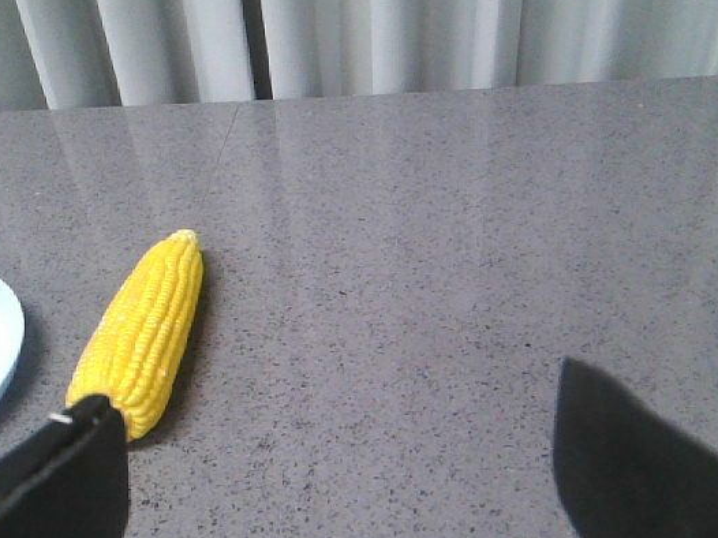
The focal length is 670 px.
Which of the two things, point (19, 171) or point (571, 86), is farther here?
point (571, 86)

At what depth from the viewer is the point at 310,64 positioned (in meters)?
0.754

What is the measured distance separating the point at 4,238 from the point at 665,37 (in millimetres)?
685

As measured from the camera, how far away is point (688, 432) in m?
0.355

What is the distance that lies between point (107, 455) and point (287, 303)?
1.138 feet

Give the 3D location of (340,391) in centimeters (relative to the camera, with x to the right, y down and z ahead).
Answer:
(-1.1, 7.0, 38.6)

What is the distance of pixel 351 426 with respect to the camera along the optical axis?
1.195 feet

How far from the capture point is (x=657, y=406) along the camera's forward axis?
36.9 cm

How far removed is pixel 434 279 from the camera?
468 mm

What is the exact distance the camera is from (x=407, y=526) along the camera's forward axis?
316 mm

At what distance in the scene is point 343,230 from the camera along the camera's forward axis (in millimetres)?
524

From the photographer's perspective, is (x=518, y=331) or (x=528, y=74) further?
(x=528, y=74)

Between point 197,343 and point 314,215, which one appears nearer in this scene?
point 197,343

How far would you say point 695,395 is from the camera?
14.75 inches

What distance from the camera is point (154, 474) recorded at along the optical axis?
0.343m

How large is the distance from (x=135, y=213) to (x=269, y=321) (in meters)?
0.195

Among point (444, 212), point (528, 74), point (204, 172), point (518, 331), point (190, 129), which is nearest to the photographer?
point (518, 331)

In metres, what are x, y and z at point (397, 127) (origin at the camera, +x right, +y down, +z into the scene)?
(0.039, -0.142, 0.675)

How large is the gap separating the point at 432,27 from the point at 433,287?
390mm

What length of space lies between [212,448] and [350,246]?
20.0 centimetres

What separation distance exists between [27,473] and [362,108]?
2.182ft

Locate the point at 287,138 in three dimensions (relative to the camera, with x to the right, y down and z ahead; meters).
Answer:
(-0.072, -0.130, 0.667)

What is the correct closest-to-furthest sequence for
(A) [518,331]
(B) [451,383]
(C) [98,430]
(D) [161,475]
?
(C) [98,430] → (D) [161,475] → (B) [451,383] → (A) [518,331]
